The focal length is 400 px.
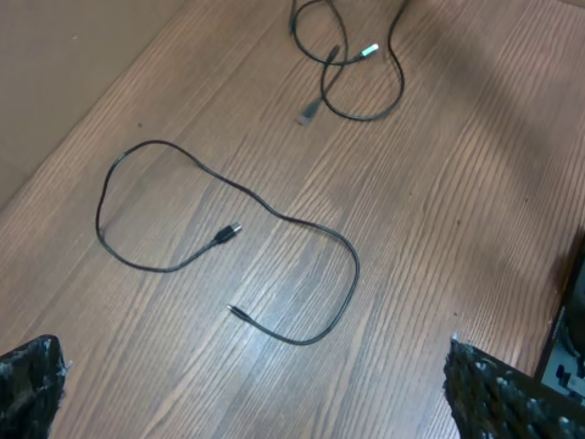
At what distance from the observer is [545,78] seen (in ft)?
2.195

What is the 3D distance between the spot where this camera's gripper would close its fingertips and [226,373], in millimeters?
438

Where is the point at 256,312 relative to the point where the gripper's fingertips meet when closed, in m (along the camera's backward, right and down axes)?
(-0.428, -0.040, 0.090)

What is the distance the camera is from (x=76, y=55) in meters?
0.570

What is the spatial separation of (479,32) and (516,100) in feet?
0.482

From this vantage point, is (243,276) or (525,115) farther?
(525,115)

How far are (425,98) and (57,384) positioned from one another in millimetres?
666

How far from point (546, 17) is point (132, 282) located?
2.668ft

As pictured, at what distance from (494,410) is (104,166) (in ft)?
2.068

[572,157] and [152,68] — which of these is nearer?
[572,157]

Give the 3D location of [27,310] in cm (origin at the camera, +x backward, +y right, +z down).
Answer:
(-51.7, -36.7, 12.6)

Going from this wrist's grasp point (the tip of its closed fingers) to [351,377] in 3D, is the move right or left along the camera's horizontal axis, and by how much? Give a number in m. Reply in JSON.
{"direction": "right", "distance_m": 0.081}

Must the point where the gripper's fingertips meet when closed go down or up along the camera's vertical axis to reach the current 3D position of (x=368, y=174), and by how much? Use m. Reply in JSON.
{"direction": "up", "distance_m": 0.100}

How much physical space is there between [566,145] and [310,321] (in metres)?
0.469

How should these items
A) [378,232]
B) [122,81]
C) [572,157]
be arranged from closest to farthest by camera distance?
[378,232]
[572,157]
[122,81]

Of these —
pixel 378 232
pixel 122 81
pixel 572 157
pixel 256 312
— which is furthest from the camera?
pixel 122 81

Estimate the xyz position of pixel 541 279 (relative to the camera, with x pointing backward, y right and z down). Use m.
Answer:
(-0.548, 0.329, 0.080)

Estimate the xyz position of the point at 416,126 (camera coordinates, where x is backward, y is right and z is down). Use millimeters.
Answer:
(-632, 191, -145)

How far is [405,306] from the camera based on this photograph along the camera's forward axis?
20.87 inches

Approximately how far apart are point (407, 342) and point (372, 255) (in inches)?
4.71

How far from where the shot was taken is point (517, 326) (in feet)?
1.722

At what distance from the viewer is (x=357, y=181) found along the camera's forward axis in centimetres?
59.6

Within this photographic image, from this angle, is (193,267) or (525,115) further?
(525,115)

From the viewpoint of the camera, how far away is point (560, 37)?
701 millimetres

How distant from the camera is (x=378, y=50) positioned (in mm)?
687

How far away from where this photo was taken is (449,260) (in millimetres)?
554

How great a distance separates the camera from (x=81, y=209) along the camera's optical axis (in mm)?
573
